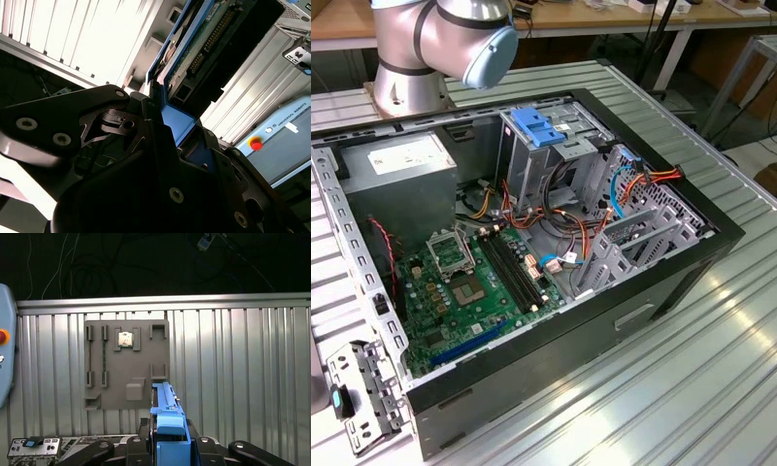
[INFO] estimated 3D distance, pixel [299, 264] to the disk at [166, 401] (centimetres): 163.8
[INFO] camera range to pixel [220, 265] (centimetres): 130.4
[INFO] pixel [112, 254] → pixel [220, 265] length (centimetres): 74.1
